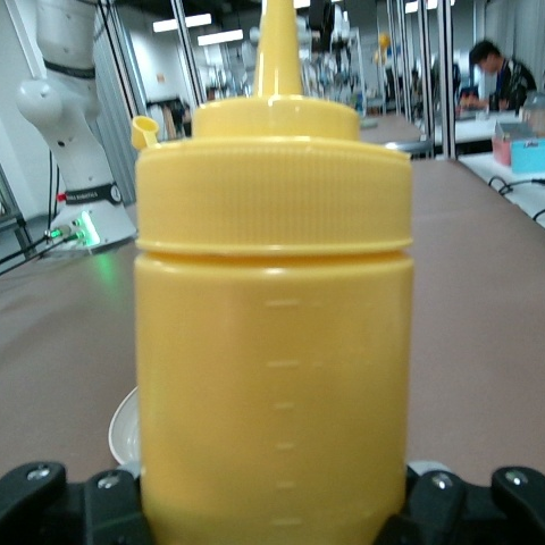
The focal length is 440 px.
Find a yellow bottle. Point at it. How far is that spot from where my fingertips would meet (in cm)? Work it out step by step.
Where the fingertips would meet: at (297, 434), depth ≈ 16.4 cm
Yellow bottle: at (273, 319), depth ≈ 7.6 cm
Ahead = object depth − fingertip depth = 7.6 − 16.4 = -8.8 cm
Right of the fingertips ≈ 0.2 cm
Down from the fingertips ≈ -5.2 cm
Total distance = √(ahead² + right² + down²) = √((-8.8)² + 0.2² + (-5.2)²) = 10.2 cm
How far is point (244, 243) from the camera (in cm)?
7.6
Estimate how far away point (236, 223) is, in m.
0.076
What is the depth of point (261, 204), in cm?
7.6
